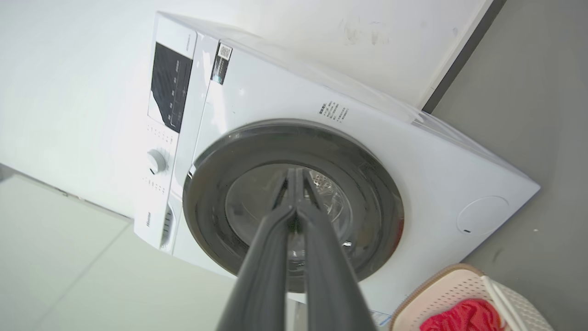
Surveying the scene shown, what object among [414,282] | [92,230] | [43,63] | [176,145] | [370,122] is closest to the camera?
[370,122]

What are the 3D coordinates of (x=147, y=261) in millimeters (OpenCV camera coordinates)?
(-799, 547, 1250)

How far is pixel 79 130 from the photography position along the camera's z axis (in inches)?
46.57

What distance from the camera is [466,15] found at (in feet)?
2.633

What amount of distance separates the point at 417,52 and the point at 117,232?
1.798m

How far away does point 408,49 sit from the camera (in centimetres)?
87.9

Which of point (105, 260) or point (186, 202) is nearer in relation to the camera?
point (186, 202)

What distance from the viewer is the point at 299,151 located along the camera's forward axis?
424mm

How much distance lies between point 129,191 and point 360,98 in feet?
4.682

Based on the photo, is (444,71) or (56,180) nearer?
(444,71)

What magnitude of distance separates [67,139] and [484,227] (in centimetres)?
184.4

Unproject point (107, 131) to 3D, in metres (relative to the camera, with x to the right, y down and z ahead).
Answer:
(-0.955, -0.163, 1.170)

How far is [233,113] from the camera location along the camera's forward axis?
435 mm

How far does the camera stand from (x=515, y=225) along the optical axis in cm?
50.4

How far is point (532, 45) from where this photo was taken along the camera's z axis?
2.016 feet

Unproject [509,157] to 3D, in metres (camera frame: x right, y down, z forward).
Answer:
(0.573, -0.015, 0.576)

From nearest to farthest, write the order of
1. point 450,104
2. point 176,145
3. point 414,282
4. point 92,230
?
point 176,145 → point 414,282 → point 450,104 → point 92,230

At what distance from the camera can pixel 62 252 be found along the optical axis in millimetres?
1115

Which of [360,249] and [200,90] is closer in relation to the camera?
[200,90]

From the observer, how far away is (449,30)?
832 mm

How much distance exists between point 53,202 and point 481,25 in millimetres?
2341

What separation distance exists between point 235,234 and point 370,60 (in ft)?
2.695

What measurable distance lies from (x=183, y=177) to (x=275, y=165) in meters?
0.220
